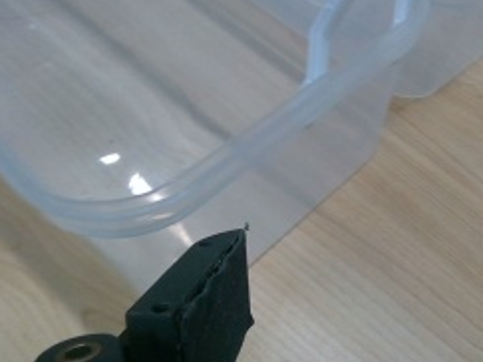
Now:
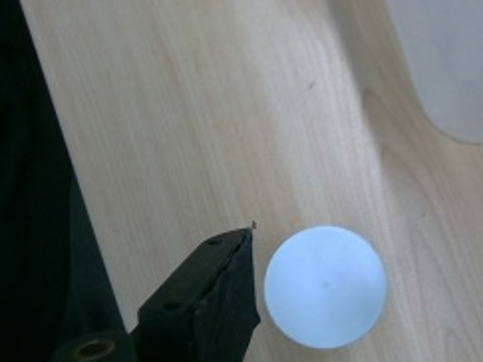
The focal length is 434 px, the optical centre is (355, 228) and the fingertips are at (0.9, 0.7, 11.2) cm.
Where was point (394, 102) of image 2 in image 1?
[116, 308]
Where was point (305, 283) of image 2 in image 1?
out of view
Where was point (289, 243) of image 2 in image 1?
out of view
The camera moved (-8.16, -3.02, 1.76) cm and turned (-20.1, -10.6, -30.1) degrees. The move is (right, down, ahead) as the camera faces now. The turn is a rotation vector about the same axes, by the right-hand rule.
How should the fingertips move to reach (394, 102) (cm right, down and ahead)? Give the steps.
Same point in image 1: (116, 308)
Lens distortion: small
With the camera's turn undone = (116, 308) rotated by (20.1, 10.6, 30.1) degrees = (233, 54)
Disparity in x = 233 − 394 = -161 px
Pixels from centre = 233 − 355 = -122 px
Depth = (focal length × move right − pixels from centre × move ahead) ÷ disparity = (434 × (-8.16) − (-122) × 1.76) ÷ (-161) = (-3541.44 − (-214.72)) ÷ (-161) = -3326.72 ÷ (-161) = 20.7 cm
Right of the camera = (x − centre x) × depth ÷ focal length = (394 − 355) × 20.7 ÷ 434 = 1.9 cm
Down from the camera = (y − centre y) × depth ÷ focal length = (102 − 228) × 20.7 ÷ 434 = -6.0 cm
From the fingertips = (right, down, depth) − fingertips = (1.9, -6.0, 20.7) − (0.9, 0.7, 11.2) = (1.0, -6.7, 9.5) cm
Between the fingers? no
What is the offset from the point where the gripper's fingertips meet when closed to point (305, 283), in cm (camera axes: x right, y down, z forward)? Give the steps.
Same point in image 1: out of view, so can't triangulate
Depth ≈ 14.1 cm
Right of the camera = (x − centre x) × depth ÷ focal length = (305 − 355) × 14.1 ÷ 434 = -1.6 cm
Down from the camera = (y − centre y) × depth ÷ focal length = (283 − 228) × 14.1 ÷ 434 = 1.8 cm
From the fingertips = (right, down, depth) − fingertips = (-1.6, 1.8, 14.1) − (0.9, 0.7, 11.2) = (-2.5, 1.1, 2.9) cm
Between the fingers? no
